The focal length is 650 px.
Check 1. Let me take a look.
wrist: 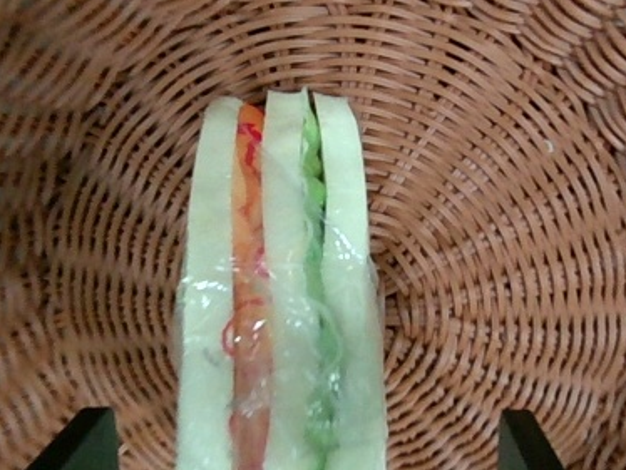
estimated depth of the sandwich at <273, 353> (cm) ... 16.1
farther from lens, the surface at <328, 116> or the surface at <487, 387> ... surface at <487, 387>
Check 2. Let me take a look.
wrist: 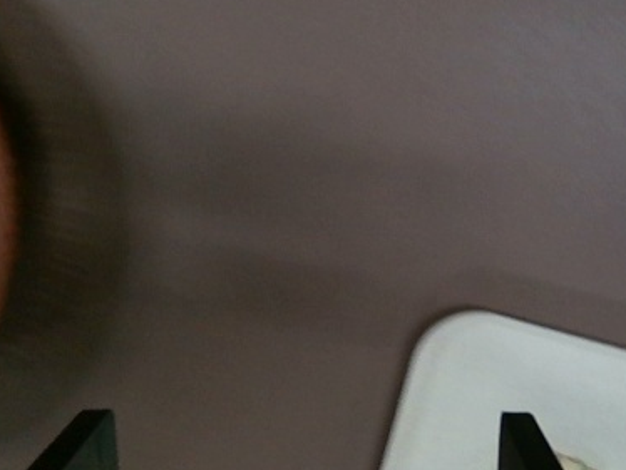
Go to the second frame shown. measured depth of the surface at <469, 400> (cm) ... 33.4
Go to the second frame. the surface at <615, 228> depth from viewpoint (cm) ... 30.9
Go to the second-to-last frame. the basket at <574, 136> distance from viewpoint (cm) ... 21.5
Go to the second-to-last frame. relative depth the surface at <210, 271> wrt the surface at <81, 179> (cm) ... -6.3
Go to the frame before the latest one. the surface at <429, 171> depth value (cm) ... 22.0
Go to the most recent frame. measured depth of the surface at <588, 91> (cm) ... 29.8
